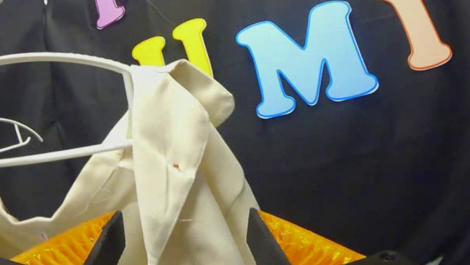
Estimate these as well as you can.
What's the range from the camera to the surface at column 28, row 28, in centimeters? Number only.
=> 81
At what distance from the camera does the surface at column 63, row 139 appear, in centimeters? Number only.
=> 92
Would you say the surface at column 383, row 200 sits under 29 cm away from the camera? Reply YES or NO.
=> NO.
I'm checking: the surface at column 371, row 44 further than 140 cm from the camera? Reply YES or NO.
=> NO.
